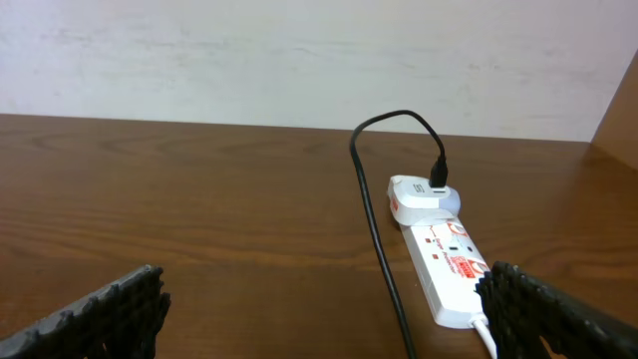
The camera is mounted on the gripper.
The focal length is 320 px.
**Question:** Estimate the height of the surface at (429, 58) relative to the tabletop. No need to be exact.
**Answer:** 137 millimetres.

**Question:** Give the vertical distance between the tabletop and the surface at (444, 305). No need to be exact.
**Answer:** 21 millimetres.

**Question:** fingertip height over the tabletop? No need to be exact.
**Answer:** 164 millimetres.

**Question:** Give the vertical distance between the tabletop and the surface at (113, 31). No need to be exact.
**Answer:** 160 millimetres.

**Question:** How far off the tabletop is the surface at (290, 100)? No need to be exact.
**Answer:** 51 millimetres.

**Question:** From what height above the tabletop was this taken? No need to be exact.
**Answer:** 243 millimetres.

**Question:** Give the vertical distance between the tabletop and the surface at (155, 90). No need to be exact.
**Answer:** 62 millimetres.

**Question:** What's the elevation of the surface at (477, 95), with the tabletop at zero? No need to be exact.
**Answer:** 75 millimetres.

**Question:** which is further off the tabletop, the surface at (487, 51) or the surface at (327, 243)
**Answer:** The surface at (487, 51).

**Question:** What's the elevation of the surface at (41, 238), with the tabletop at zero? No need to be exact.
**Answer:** 0 millimetres.

